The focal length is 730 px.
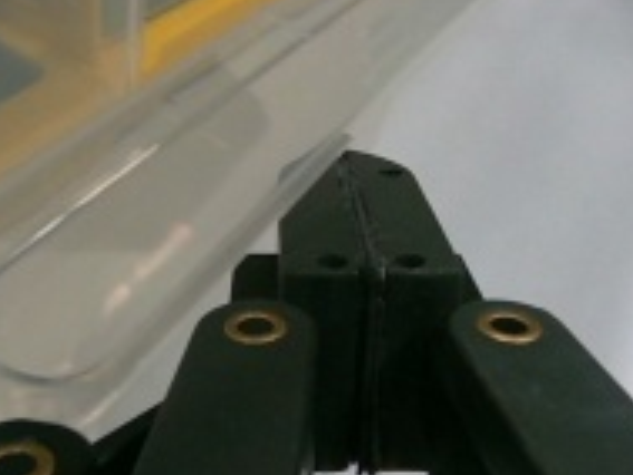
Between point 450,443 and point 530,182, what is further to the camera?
point 530,182

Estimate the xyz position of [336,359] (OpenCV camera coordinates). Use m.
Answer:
(0.002, 0.015, 0.087)

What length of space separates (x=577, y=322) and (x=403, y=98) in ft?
0.342

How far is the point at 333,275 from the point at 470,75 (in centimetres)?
21.7

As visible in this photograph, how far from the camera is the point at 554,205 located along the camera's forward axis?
235 millimetres

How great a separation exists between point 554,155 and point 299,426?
0.214m

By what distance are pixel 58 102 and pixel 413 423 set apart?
0.148 m

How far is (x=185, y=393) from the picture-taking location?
69 millimetres

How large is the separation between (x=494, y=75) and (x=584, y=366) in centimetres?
23.3

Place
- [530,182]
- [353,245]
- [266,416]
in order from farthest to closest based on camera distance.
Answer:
[530,182] → [353,245] → [266,416]

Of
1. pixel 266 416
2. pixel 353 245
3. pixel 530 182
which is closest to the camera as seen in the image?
pixel 266 416

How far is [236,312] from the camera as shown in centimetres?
8.2

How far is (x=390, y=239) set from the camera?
0.094 metres

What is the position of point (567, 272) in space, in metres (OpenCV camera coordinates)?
(0.073, 0.010, 0.214)

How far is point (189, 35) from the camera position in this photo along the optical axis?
224 millimetres

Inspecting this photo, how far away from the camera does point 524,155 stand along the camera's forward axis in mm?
252

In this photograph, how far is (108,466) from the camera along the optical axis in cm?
6.9

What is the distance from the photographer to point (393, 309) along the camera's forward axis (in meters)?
0.085

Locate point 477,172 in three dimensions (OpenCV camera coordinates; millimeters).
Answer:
(52, -21, 240)

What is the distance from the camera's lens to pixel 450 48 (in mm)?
295

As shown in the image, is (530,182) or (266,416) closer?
(266,416)
